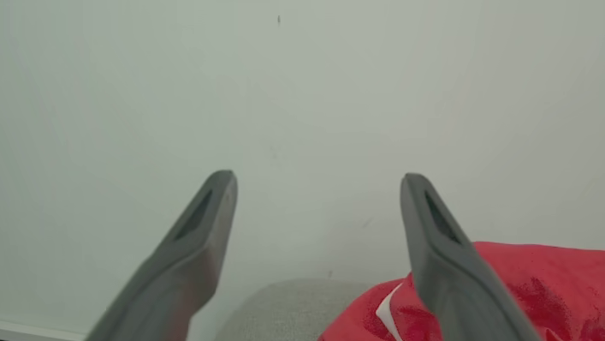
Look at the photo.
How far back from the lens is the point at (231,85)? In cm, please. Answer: Close to 51.7cm.
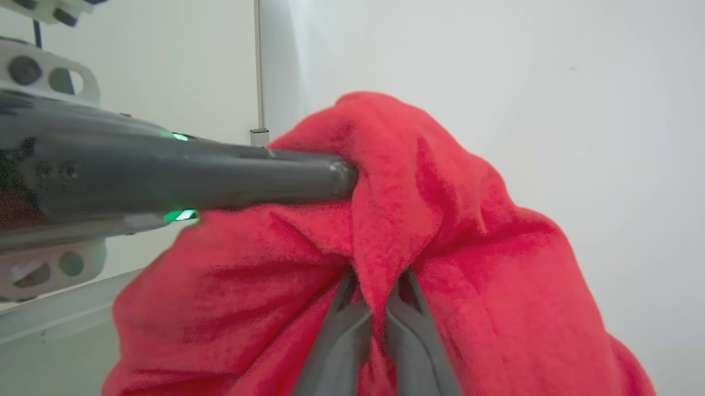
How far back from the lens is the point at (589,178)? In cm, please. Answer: Close to 47.7cm.
